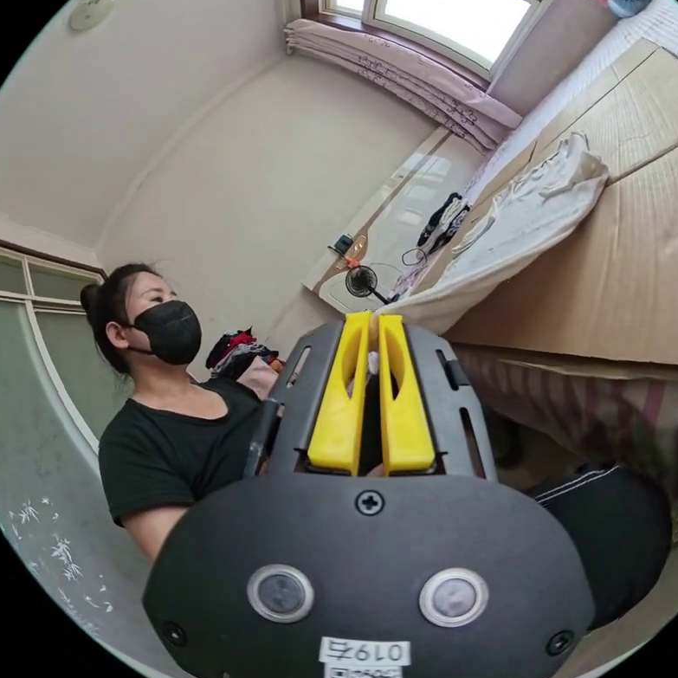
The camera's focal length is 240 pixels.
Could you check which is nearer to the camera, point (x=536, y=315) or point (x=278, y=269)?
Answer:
Point (x=536, y=315) is nearer the lens.
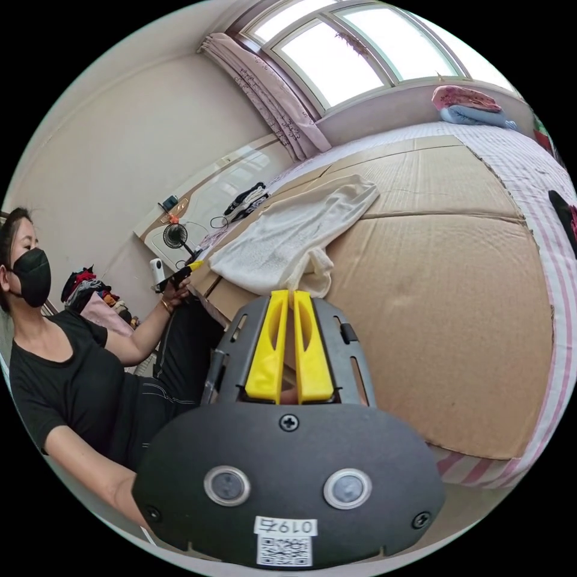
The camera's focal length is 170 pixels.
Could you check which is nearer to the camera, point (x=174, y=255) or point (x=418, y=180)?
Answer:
Point (x=418, y=180) is nearer the lens.
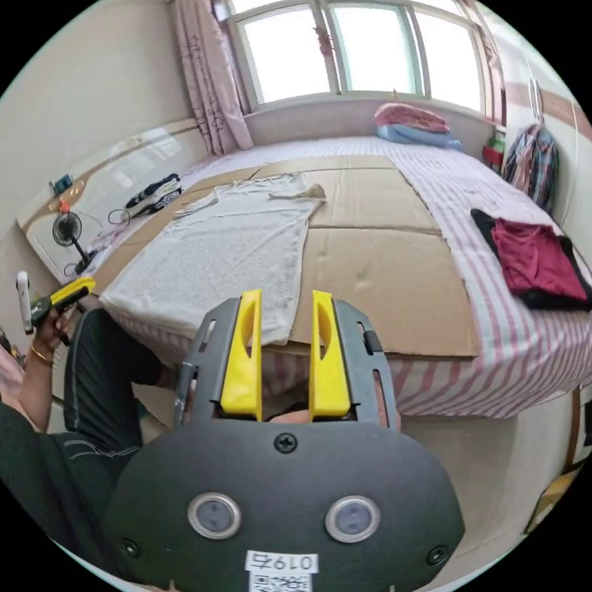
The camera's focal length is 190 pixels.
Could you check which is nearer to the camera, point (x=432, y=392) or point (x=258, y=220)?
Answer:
Point (x=432, y=392) is nearer the lens.
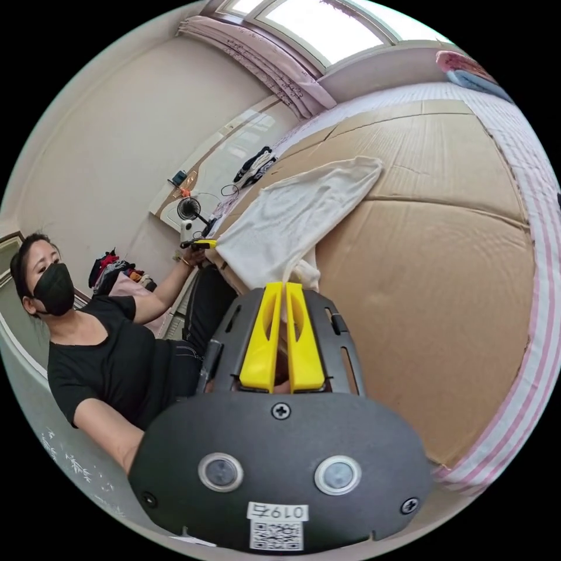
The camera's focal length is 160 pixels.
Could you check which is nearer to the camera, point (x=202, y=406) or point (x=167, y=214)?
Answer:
Point (x=202, y=406) is nearer the lens.
